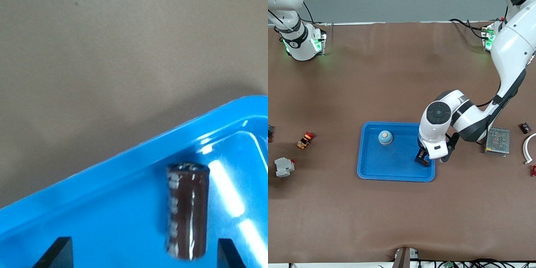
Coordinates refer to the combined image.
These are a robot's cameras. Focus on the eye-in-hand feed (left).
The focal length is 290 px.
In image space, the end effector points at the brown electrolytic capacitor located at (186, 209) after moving up.
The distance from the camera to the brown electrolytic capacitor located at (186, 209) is 186 mm.
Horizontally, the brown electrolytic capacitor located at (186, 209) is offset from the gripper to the right.
